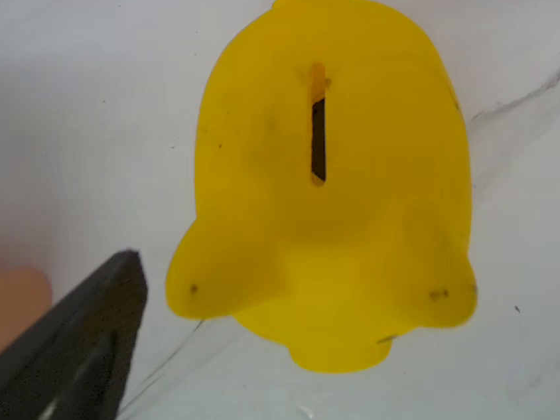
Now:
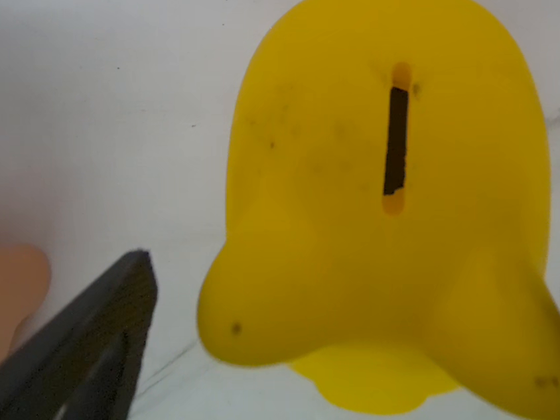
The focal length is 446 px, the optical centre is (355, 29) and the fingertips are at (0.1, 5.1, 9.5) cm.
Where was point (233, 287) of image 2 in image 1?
[191, 258]
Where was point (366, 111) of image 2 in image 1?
[290, 105]
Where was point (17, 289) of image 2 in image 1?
[19, 306]
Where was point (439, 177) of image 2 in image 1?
[357, 152]
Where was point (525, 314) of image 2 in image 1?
[428, 248]
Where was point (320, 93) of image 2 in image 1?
[250, 95]
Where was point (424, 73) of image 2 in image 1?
[337, 69]
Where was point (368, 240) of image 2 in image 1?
[299, 208]
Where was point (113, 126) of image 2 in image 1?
[101, 152]
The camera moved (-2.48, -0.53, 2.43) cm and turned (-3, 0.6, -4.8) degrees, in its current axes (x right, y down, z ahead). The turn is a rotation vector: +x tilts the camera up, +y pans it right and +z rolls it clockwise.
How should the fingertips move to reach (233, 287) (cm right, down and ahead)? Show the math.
Same point in image 1: (191, 258)
Lens distortion: small
With the camera's turn undone = (191, 258) rotated by (3, -0.6, 4.8) degrees = (172, 216)
Shift in y = 216 − 287 = -71 px
Pixels from centre = 216 − 29 = 187 px
Depth = (focal length × move down − pixels from centre × move ahead) ÷ shift = (446 × (-0.53) − 187 × 2.43) ÷ (-71) = (-236.38 − 454.41) ÷ (-71) = -690.79 ÷ (-71) = 9.7 cm
Right of the camera ≈ -2.7 cm
Down from the camera ≈ 5.3 cm
From the fingertips = (right, down, depth) − fingertips = (-2.7, 5.3, 9.7) − (0.1, 5.1, 9.5) = (-2.8, 0.2, 0.2) cm
Would the fingertips close on that exact spot? maybe
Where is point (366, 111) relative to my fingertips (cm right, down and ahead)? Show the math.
Same point in image 1: (290, 105)
Lens distortion: small
With the camera's turn undone = (290, 105) rotated by (3, -0.6, 4.8) degrees = (281, 75)
Shift in x = 281 − 366 = -85 px
Pixels from centre = 281 − 355 = -74 px
Depth = (focal length × move right − pixels from centre × move ahead) ÷ shift = (446 × (-2.48) − (-74) × 2.43) ÷ (-85) = (-1106.08 − (-179.82)) ÷ (-85) = -926.26 ÷ (-85) = 10.9 cm
Right of the camera = (x − centre x) × depth ÷ focal length = (366 − 355) × 10.9 ÷ 446 = 0.3 cm
Down from the camera = (y − centre y) × depth ÷ focal length = (111 − 29) × 10.9 ÷ 446 = 2.0 cm
From the fingertips = (right, down, depth) − fingertips = (0.3, 2.0, 10.9) − (0.1, 5.1, 9.5) = (0.2, -3.1, 1.4) cm
Would the fingertips close on that exact spot? no
